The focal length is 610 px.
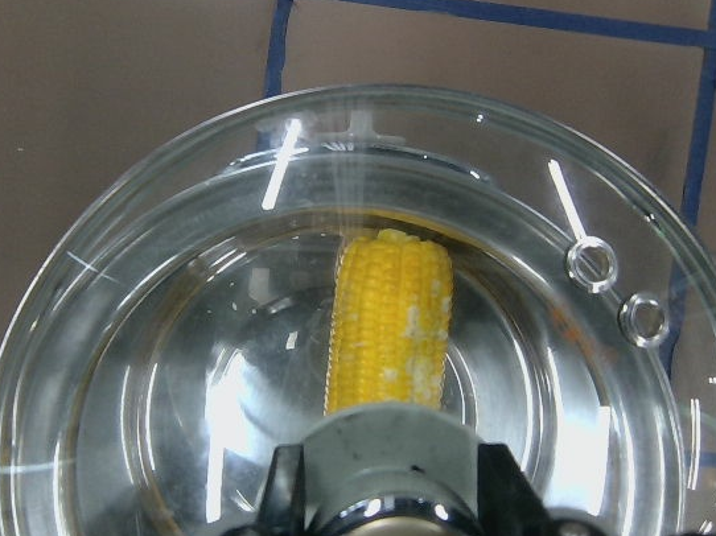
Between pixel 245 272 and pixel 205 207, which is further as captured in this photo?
pixel 245 272

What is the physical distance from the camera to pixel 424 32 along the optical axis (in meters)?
0.34

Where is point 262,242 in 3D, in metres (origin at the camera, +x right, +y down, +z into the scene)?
(-0.037, -0.010, 0.236)

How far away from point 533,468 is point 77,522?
7.25 inches

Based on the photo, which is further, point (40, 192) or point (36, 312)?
point (40, 192)

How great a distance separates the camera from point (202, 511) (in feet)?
0.89

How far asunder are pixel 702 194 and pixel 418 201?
0.22 meters

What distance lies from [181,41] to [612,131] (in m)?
0.24

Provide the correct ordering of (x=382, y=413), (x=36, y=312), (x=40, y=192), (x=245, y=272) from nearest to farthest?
(x=382, y=413) → (x=36, y=312) → (x=245, y=272) → (x=40, y=192)

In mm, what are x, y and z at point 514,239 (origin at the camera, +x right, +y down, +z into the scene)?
(54, -10, 215)

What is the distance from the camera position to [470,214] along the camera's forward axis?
0.21 metres

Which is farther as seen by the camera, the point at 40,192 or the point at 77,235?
the point at 40,192

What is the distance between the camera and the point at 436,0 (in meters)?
0.34

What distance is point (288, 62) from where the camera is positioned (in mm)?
336

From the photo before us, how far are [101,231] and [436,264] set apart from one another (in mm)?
129

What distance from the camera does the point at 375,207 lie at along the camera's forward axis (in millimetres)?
216

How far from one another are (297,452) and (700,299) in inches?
5.34

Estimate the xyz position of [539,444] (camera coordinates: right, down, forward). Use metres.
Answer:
(0.079, 0.077, 0.270)

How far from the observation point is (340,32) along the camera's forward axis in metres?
0.34

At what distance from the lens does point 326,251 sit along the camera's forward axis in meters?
0.26

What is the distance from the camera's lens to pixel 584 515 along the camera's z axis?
0.24 meters

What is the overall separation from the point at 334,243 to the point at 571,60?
0.18 metres

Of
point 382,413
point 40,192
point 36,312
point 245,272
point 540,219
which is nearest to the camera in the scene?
point 382,413
